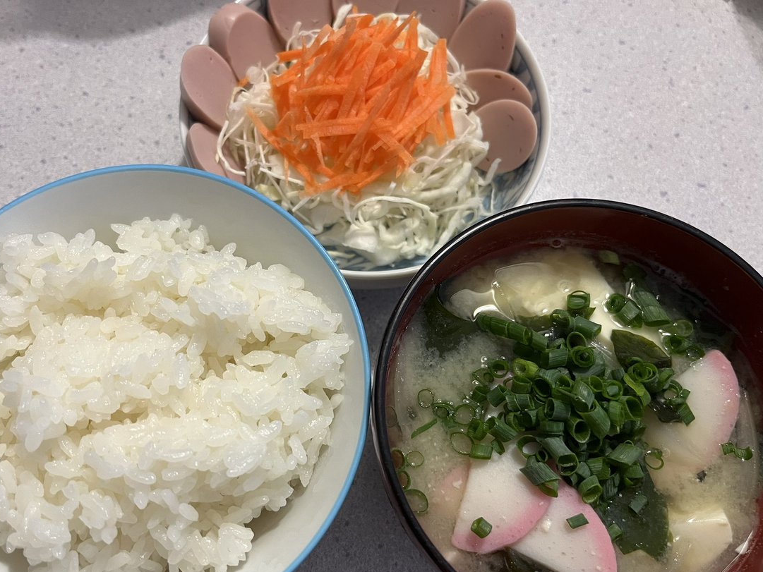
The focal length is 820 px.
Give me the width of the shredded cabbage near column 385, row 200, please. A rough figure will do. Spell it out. Ninety-four millimetres.
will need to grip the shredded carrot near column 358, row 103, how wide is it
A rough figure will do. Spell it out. Sixty-four millimetres.
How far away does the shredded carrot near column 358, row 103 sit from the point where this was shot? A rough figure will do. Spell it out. Two hundred sixty-five millimetres.
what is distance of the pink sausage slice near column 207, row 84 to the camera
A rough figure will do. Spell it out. Two hundred seventy-three millimetres.
